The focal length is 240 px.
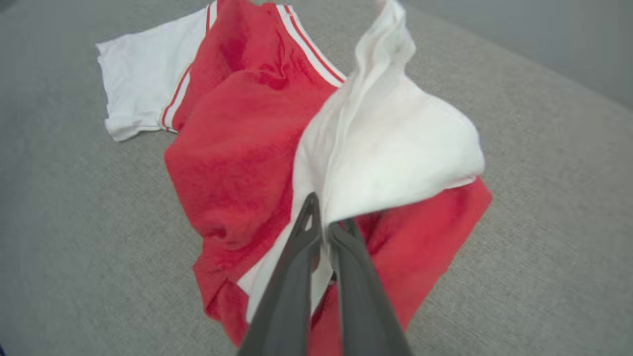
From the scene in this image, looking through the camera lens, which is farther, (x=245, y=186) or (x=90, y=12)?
(x=90, y=12)

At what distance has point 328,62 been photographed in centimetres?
20.9

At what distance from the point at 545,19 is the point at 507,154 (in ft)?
0.96

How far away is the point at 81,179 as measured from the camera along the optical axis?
192 millimetres

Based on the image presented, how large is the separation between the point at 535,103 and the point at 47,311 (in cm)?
41.6

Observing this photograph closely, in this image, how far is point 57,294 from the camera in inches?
6.65

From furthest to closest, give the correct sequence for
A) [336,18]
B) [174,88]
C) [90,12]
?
[90,12], [336,18], [174,88]

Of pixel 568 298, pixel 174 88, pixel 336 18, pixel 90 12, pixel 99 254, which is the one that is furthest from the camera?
pixel 90 12

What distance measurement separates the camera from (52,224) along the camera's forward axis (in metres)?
0.18

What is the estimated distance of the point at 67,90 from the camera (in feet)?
0.74

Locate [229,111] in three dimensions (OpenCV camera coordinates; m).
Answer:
(-0.058, -0.043, 0.162)

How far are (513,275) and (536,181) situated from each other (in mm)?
71

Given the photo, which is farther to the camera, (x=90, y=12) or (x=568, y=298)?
(x=90, y=12)

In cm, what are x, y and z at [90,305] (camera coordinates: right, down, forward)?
(-15.8, 9.1, 16.3)

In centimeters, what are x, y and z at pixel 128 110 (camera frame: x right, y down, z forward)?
(-15.8, -5.6, 20.1)

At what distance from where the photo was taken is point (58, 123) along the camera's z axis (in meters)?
0.21

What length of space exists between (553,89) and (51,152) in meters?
0.45

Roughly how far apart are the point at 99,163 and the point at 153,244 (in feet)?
0.30

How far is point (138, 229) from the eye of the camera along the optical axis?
174mm

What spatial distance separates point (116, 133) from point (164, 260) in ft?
0.38

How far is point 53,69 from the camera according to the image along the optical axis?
238mm

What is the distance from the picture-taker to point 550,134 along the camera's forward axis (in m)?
0.18

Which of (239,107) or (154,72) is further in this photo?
(154,72)
